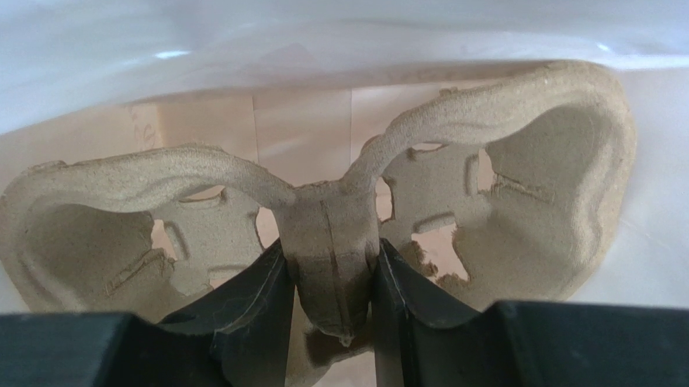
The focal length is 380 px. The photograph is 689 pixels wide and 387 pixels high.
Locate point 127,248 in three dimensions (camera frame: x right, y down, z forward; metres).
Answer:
(-0.084, 0.021, 0.141)

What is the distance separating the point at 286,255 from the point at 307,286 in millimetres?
14

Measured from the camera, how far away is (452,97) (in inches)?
4.10

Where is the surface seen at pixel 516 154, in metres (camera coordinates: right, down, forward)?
(0.068, -0.015, 0.150)

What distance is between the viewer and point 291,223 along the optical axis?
0.367 ft

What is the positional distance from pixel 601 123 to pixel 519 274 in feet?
0.214

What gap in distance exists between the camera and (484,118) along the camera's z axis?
10.7cm

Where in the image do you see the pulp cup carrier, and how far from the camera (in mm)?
(506,153), 153 mm

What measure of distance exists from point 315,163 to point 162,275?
5.98 inches

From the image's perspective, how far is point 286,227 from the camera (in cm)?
11.3

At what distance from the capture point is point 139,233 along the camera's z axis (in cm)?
14.4

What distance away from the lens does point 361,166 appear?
10.6 centimetres

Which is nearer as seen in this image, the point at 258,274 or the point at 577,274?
the point at 258,274

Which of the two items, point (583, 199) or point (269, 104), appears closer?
point (583, 199)

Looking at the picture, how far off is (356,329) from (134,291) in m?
0.088

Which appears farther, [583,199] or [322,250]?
[583,199]

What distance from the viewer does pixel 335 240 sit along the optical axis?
113 mm

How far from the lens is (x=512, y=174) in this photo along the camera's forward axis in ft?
0.509
